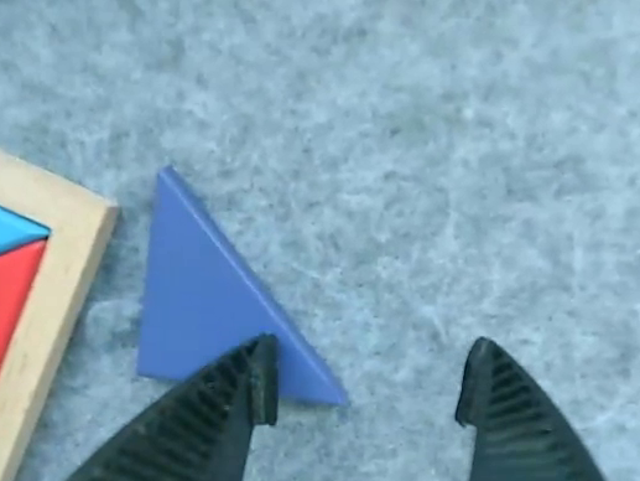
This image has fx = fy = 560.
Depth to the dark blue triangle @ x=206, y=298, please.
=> Approx. 126 mm.
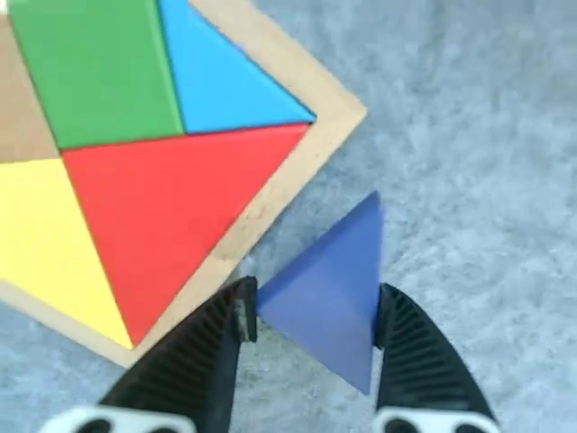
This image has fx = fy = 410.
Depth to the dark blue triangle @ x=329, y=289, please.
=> Approx. 115 mm.
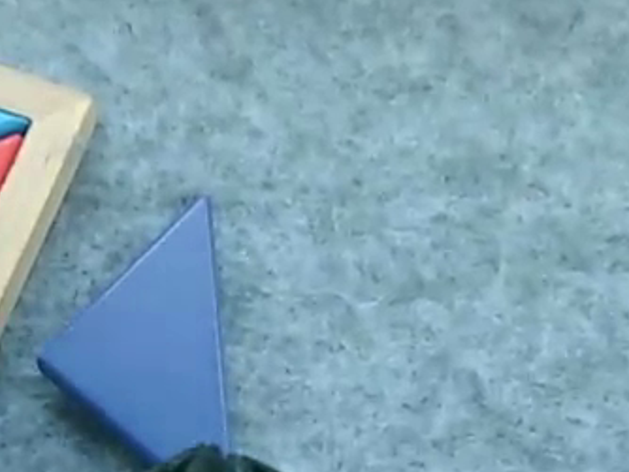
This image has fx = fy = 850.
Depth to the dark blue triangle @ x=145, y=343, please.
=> Approx. 155 mm.
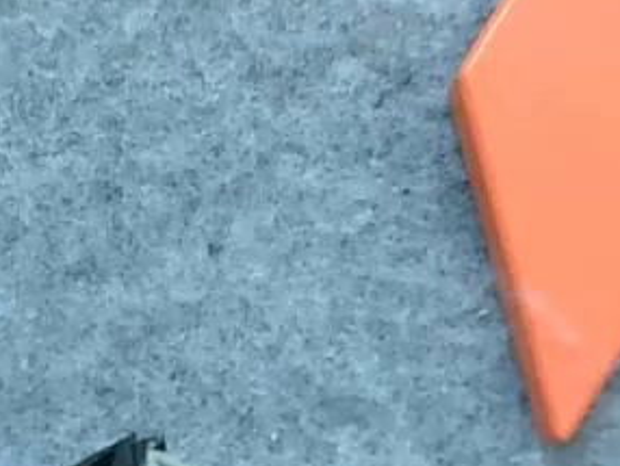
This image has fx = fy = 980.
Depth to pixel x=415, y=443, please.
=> Approx. 128 mm.
